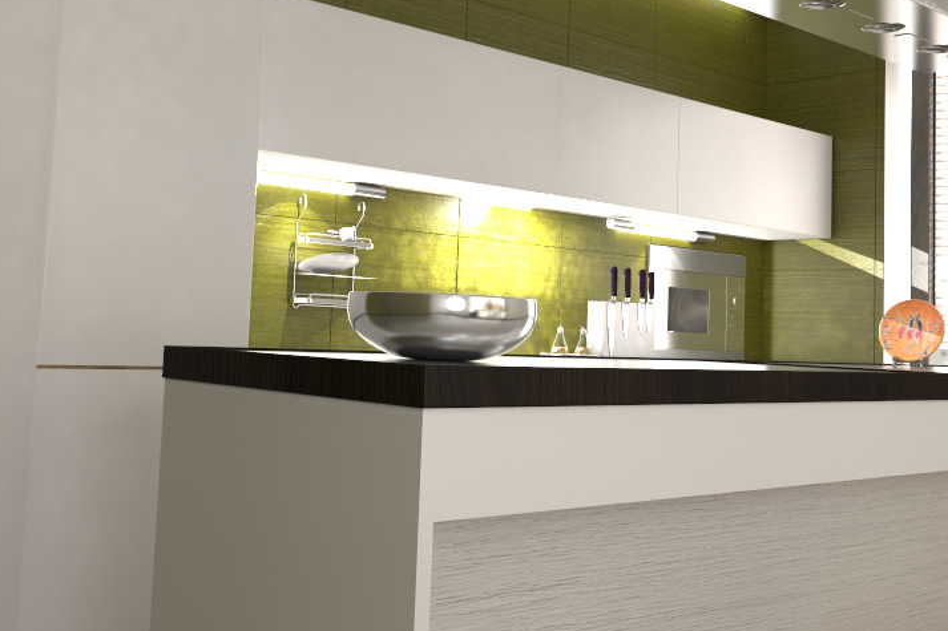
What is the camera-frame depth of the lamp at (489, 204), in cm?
412.6
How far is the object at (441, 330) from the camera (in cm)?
194.6
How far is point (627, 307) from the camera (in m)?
4.33
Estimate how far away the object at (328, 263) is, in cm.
352.9
